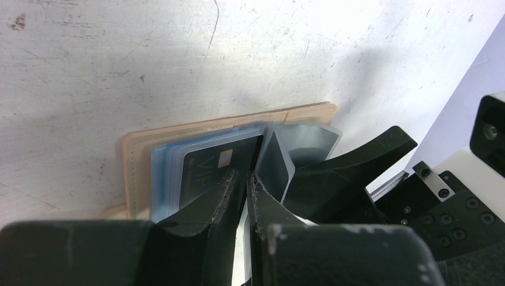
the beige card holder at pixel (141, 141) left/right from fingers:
left by 0.045 metres
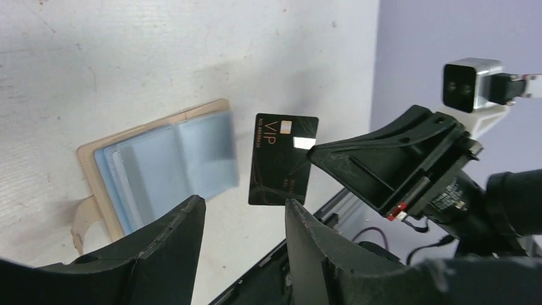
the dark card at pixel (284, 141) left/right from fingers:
right by 0.030 metres
